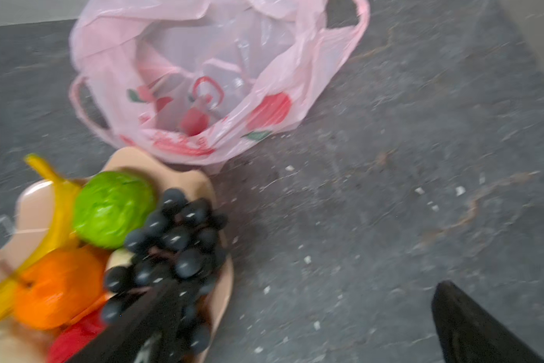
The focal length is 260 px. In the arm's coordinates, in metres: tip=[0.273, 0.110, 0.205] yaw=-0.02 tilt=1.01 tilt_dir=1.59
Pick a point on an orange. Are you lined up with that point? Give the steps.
Orange: pixel (61, 287)
Spot straight below the gripper: (317, 304)
Error right in the picture ~ -0.194 m
Error up in the picture ~ 0.011 m
Picture right, in the arm's axes = (cos(yaw), sin(yaw)) = (cos(-0.02), sin(-0.02)) = (1.000, -0.020)
Picture up, in the arm's axes = (-sin(yaw), cos(yaw)) = (0.020, 1.000)
Move = error right * picture right + error up * picture up = -0.194 * (1.000, -0.020) + 0.011 * (0.020, 1.000) = (-0.194, 0.015) m
Goal = tip + move = (0.273, 0.110) + (-0.194, 0.015) = (0.079, 0.125) m
Length of the move = sqrt((-0.194)**2 + 0.015**2) = 0.195 m
Lined up (within 0.02 m)? 0.195 >= 0.02, so no
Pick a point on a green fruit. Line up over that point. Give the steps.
Green fruit: pixel (115, 202)
Spot straight below the gripper: (317, 304)
Error right in the picture ~ -0.181 m
Error up in the picture ~ 0.076 m
Picture right, in the arm's axes = (cos(yaw), sin(yaw)) = (cos(-0.02), sin(-0.02)) = (1.000, -0.020)
Picture up, in the arm's axes = (-sin(yaw), cos(yaw)) = (0.020, 1.000)
Move = error right * picture right + error up * picture up = -0.181 * (1.000, -0.020) + 0.076 * (0.020, 1.000) = (-0.179, 0.080) m
Goal = tip + move = (0.273, 0.110) + (-0.179, 0.080) = (0.094, 0.190) m
Length of the move = sqrt((-0.179)**2 + 0.080**2) = 0.196 m
Lined up before the move (within 0.02 m)? 0.196 >= 0.02, so no
